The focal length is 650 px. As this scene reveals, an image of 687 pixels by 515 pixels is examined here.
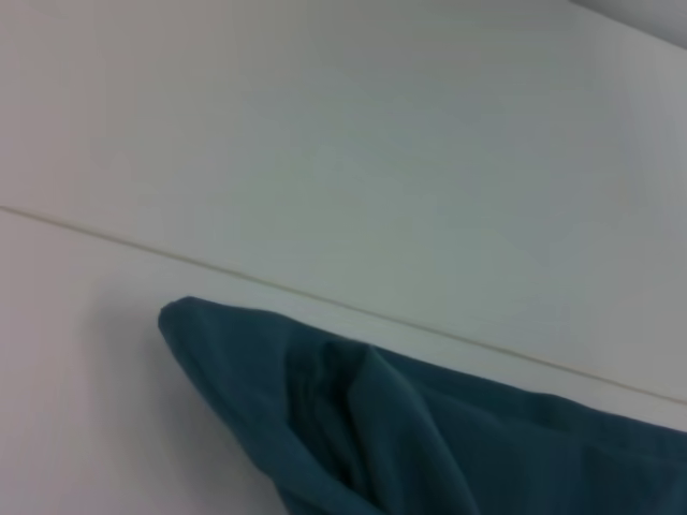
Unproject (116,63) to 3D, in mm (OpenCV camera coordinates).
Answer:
(-125, -113, 376)

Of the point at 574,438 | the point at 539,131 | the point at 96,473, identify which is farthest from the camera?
the point at 539,131

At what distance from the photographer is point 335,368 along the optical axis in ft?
0.902

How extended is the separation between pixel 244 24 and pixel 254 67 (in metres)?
0.054

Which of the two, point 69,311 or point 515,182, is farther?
point 515,182

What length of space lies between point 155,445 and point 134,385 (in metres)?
0.025

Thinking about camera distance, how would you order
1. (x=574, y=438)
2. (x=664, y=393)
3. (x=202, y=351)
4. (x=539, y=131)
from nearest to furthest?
(x=202, y=351), (x=574, y=438), (x=664, y=393), (x=539, y=131)

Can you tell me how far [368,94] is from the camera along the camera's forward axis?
454mm

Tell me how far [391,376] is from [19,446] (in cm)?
14.0

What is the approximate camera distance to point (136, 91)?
365 millimetres

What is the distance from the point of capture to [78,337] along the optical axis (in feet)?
0.812

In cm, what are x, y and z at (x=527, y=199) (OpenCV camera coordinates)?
(12.5, -4.1, 43.0)

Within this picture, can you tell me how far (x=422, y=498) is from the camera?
0.249 meters

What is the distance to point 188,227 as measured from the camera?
30.6 centimetres

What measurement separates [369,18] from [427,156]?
0.586ft

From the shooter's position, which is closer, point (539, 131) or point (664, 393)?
point (664, 393)

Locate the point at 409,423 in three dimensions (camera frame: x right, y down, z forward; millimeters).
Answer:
(29, 65, 263)

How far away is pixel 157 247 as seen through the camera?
0.957 ft

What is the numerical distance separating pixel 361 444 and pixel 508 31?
501 mm

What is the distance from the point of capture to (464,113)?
0.484 meters

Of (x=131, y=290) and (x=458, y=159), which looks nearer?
(x=131, y=290)

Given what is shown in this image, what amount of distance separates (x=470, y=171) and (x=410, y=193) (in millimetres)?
64

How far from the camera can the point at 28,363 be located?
0.234 meters
